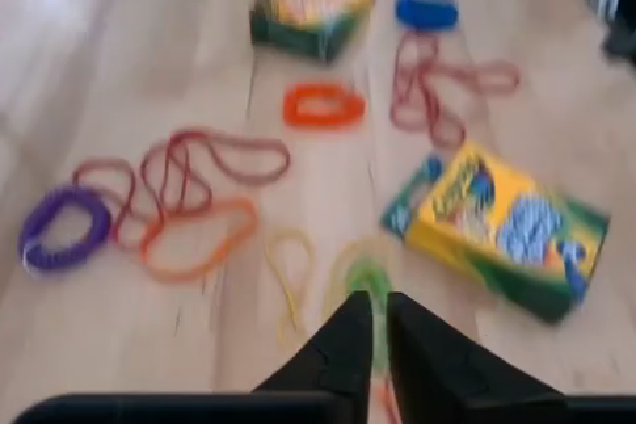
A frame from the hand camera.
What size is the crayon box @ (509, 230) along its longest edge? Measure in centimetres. 11.9 cm
